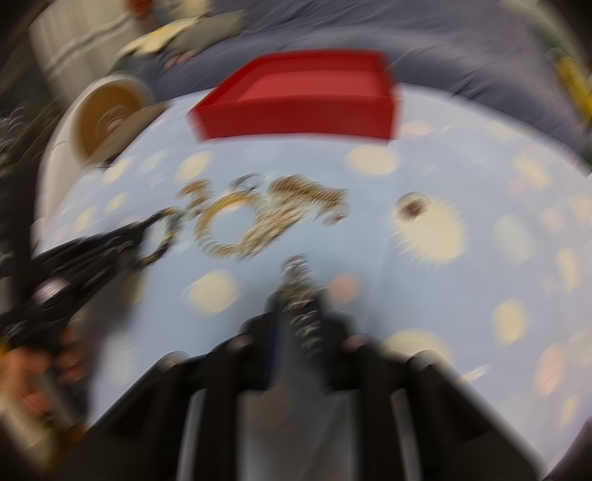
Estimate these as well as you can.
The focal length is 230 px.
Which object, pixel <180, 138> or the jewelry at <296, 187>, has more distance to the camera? Pixel <180, 138>.
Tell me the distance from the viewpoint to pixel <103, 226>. About 22.4 centimeters.
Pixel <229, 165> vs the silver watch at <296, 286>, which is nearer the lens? The silver watch at <296, 286>.
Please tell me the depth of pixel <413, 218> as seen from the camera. About 16.4 centimeters.
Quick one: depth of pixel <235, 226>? About 18.5 centimeters.
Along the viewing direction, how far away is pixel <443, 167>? About 18.7 centimeters.
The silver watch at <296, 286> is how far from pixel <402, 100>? About 31.1 centimeters.
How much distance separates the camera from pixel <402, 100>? About 26.4 centimeters.
